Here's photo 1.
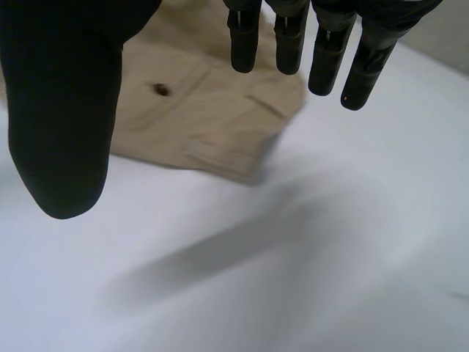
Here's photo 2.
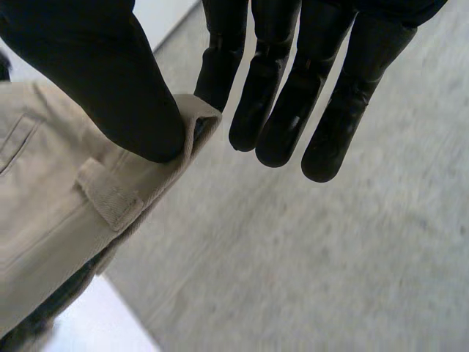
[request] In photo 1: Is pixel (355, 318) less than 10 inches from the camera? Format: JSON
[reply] {"result": true}
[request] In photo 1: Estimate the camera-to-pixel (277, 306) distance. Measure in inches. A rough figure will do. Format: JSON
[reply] {"result_in": 7}
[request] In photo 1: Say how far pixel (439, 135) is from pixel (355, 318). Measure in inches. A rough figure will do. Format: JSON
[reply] {"result_in": 11}
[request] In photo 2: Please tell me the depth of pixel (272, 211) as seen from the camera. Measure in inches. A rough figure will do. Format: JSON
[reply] {"result_in": 26}
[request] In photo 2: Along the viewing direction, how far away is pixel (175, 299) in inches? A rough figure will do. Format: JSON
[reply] {"result_in": 26}
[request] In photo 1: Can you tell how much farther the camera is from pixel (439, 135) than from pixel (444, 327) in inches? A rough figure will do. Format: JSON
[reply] {"result_in": 7}
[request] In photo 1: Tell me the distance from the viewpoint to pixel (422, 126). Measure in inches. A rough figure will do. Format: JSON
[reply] {"result_in": 14}
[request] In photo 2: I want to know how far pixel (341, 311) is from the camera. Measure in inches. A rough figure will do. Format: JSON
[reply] {"result_in": 22}
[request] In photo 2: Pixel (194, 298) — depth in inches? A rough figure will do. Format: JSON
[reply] {"result_in": 26}
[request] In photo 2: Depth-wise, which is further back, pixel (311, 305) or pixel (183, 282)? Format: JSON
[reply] {"result": "pixel (183, 282)"}
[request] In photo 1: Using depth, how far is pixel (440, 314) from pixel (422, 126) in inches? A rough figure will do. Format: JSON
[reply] {"result_in": 10}
